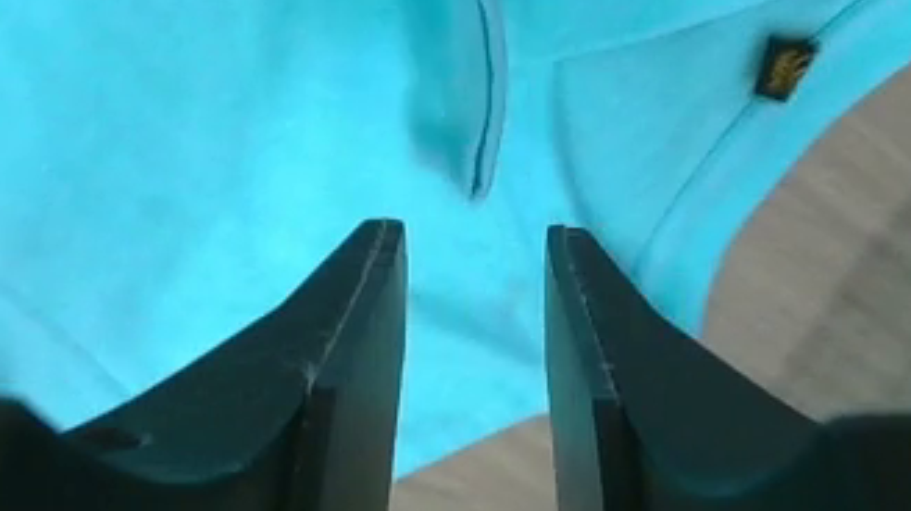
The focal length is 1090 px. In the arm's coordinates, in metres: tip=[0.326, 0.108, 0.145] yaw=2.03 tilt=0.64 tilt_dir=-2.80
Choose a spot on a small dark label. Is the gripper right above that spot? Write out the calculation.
Small dark label: pixel (784, 65)
Spot straight below the gripper: (433, 66)
Gap right in the image ≈ 0.089 m
Gap up in the image ≈ 0.000 m
Image right, in the arm's axes = (cos(yaw), sin(yaw)) = (cos(2.03), sin(2.03)) = (-0.443, 0.896)
Image up, in the arm's axes = (-sin(yaw), cos(yaw)) = (-0.896, -0.443)
Move = gap right × image right + gap up × image up = 0.089 × (-0.443, 0.896) + 0.000 × (-0.896, -0.443) = (-0.039, 0.080) m
Target = tip + move = (0.326, 0.108) + (-0.039, 0.080) = (0.287, 0.188) m
Distance to move = √((-0.039)² + 0.080²) = 0.089 m
Lined up (within 0.02 m)? 0.089 ≥ 0.02, so no
